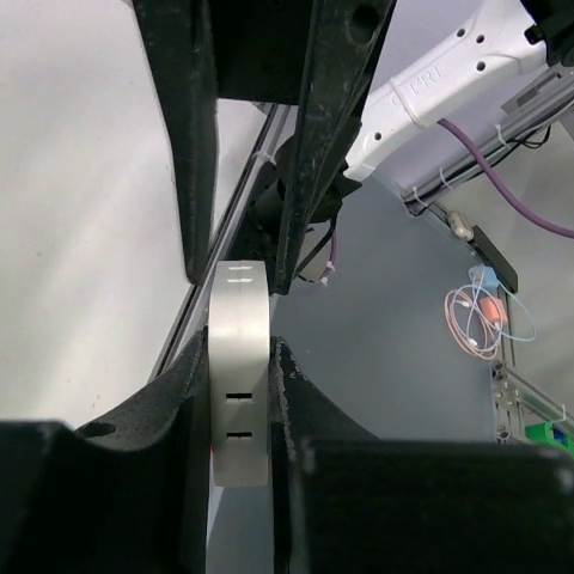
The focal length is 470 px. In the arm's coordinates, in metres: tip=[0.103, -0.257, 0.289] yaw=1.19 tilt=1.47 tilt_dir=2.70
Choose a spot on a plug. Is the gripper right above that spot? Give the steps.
Plug: at (239, 383)
Going straight down, the gripper lands at: (51, 479)
Gap right in the image ≈ -0.009 m, after correcting for the viewing angle (in raw pixels, the point is right of the landing spot)
Gap up in the image ≈ -0.019 m, after correcting for the viewing angle (in raw pixels, the point is above the landing spot)
Image right, in the arm's axes = (cos(yaw), sin(yaw)) = (cos(1.19), sin(1.19)) = (0.372, 0.928)
Image up, in the arm's axes = (-sin(yaw), cos(yaw)) = (-0.928, 0.372)
Move = gap right · image right + gap up · image up = -0.009 · (0.372, 0.928) + (-0.019) · (-0.928, 0.372) = (0.014, -0.015) m
Goal = tip + move = (0.103, -0.257) + (0.014, -0.015) = (0.117, -0.272) m
Length of the move = √(0.014² + (-0.015)²) = 0.021 m
Lined up (within 0.02 m)? 0.021 ≥ 0.02, so no
